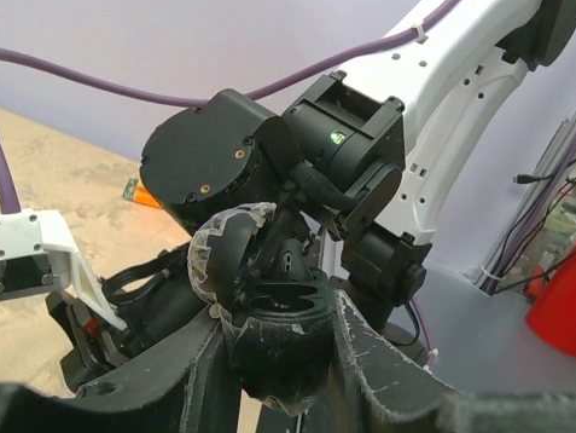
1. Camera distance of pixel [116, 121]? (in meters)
It's 0.800m away.
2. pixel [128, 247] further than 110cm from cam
no
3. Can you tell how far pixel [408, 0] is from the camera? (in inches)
The camera is 26.2in from pixel [408, 0].
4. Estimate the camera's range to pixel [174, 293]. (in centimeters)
Maybe 26.2cm.
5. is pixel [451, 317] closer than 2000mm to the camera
yes
